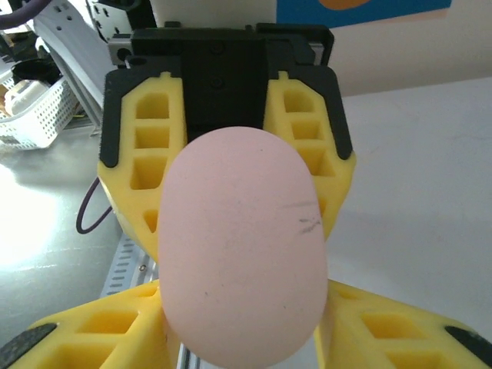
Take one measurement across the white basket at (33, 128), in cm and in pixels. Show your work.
Actual size ~ 9.1 cm
Opposite edges: (29, 107), (49, 144)
Apparent size = sqrt((49 - 29)**2 + (144 - 107)**2) = 42 px
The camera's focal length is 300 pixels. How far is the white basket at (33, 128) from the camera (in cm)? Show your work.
Distance from the camera = focal length * actual size / apparent size = 300 * 9.1 / 42 = 65.0 cm
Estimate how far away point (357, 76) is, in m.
0.680
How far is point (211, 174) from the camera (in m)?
0.075
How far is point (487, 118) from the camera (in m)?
0.528
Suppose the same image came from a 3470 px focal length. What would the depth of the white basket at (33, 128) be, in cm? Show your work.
Distance from the camera = focal length * actual size / apparent size = 3470 * 9.1 / 42 = 751.8 cm
